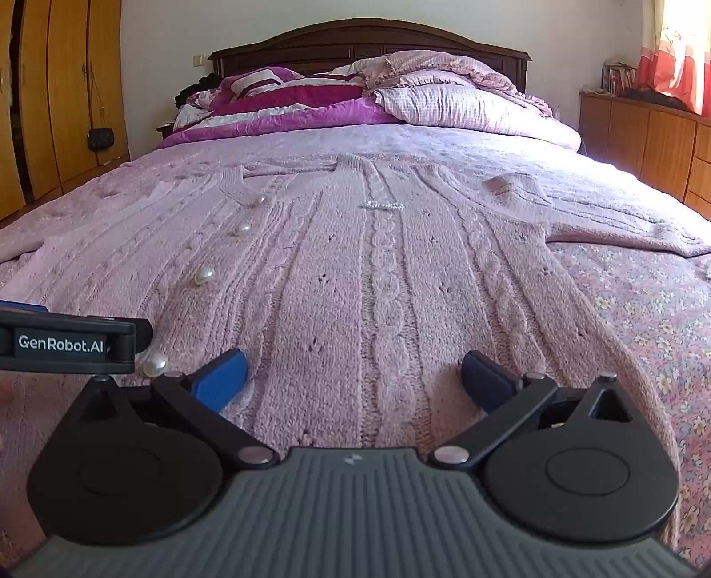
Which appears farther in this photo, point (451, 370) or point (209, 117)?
point (209, 117)

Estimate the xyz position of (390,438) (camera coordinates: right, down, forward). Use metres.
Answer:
(0.013, 0.059, 0.113)

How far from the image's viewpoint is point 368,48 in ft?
5.748

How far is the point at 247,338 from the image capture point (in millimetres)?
155

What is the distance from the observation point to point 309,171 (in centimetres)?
42.4

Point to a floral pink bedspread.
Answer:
(644, 320)

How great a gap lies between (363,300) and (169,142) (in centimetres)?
147.0

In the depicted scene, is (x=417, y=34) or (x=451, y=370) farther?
(x=417, y=34)

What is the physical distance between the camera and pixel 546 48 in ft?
5.333

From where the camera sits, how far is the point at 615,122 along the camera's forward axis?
1423mm

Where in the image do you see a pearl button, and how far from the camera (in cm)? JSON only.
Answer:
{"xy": [155, 364], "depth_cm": 12.2}

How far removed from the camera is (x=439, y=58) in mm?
1237

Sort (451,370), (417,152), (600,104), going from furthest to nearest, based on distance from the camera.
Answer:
(600,104), (417,152), (451,370)

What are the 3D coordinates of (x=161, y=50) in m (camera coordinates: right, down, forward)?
(-1.486, -1.740, 1.787)

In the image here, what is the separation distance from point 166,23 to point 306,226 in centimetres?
274.7

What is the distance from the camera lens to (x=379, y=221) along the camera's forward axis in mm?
265

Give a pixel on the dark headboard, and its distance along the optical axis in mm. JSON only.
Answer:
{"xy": [368, 40], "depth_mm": 1723}

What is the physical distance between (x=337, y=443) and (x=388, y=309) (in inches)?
3.13

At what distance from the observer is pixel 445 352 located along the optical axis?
14.6cm

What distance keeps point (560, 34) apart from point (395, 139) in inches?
81.78
